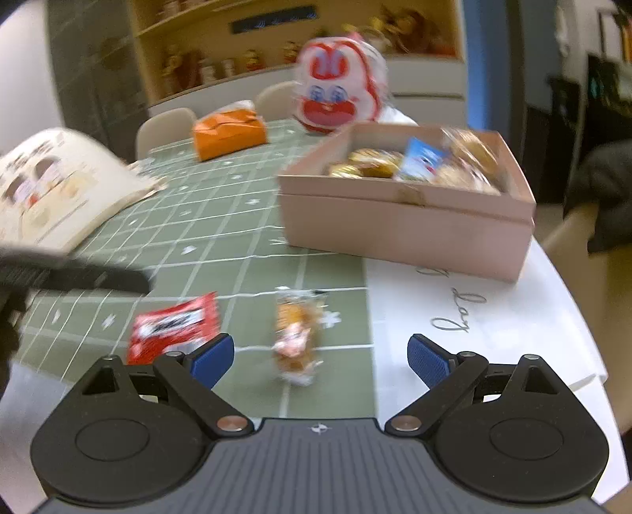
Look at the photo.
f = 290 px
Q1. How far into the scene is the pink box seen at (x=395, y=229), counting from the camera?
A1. 20.5cm

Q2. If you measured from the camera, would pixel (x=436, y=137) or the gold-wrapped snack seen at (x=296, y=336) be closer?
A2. the gold-wrapped snack seen at (x=296, y=336)

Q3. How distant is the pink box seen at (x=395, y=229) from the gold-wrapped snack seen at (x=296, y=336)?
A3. 10.6cm

